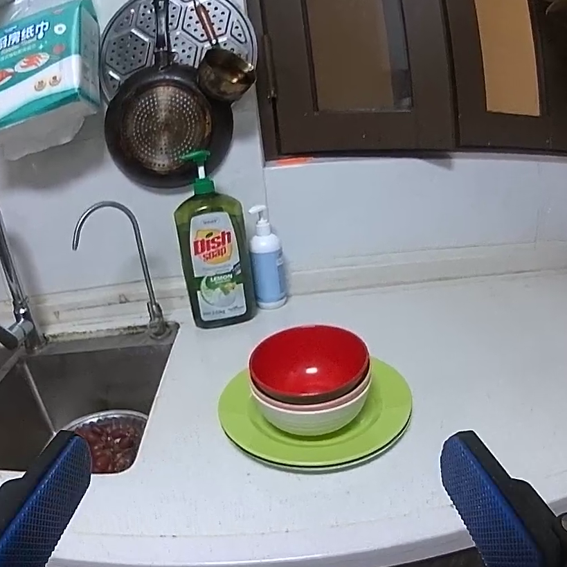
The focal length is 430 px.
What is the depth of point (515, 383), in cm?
44.6
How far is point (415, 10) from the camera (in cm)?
54.6
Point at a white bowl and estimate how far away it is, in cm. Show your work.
Position in the image: (330, 418)
Edges: (264, 415), (363, 406)
Apparent span = √((363 - 264)² + (415 - 406)²) = 99 px
Actual span ≈ 9.2 cm
Distance = focal length · actual span / apparent span = 430 · 9.2 / 99 = 40.0 cm
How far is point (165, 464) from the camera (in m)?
0.403
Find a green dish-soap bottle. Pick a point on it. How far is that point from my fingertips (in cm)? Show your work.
Where the fingertips would meet: pixel (265, 423), depth ≈ 13.1 cm
Green dish-soap bottle: pixel (210, 218), depth ≈ 60.3 cm
Forward = object depth - fingertip depth = 60.3 - 13.1 = 47.2 cm
Right of the fingertips ≈ -8.0 cm
Down from the fingertips ≈ -17.1 cm
Straight-line distance = √(forward² + right² + down²) = √(47.2² + (-8.0)² + (-17.1)²) = 50.8 cm
